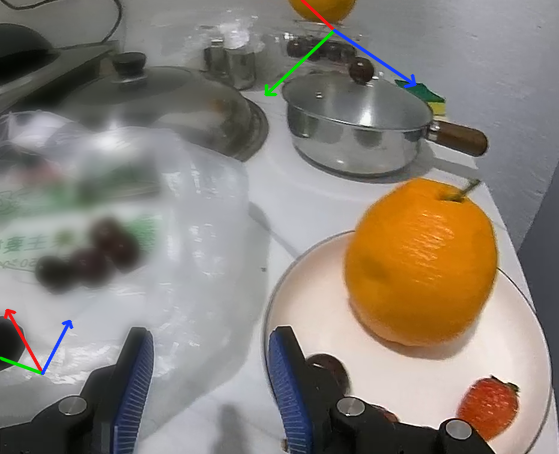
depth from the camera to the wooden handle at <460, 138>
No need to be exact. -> 14 inches.
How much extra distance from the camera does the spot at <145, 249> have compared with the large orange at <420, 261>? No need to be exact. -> 4 inches.
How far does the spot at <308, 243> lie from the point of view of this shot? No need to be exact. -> 12 inches.
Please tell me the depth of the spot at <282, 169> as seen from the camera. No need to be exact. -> 15 inches.
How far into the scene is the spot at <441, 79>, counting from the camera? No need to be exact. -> 23 inches.
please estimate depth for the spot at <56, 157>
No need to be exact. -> 11 inches.
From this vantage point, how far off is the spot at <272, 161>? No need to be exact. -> 15 inches.
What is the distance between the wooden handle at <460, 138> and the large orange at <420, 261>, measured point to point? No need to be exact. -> 10 inches.
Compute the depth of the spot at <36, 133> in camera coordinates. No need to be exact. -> 11 inches.
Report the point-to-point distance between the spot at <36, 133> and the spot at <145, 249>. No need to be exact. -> 6 inches.
